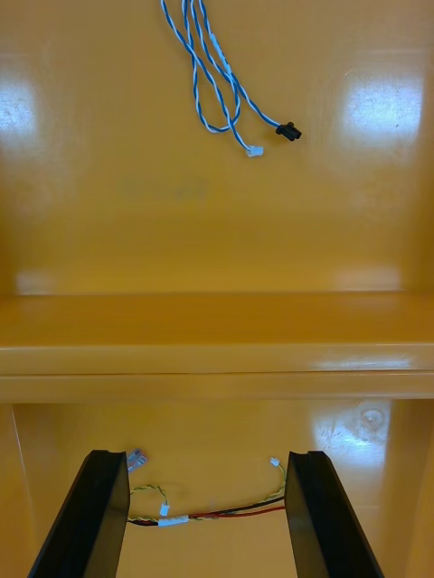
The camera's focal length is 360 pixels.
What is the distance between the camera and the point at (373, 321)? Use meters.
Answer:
Roughly 0.187 meters.
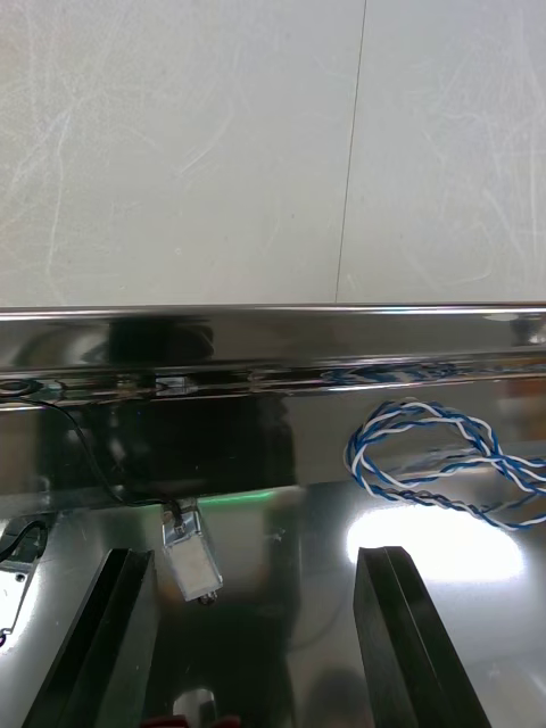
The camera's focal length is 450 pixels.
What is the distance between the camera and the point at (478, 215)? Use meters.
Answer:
Roughly 0.133 meters.
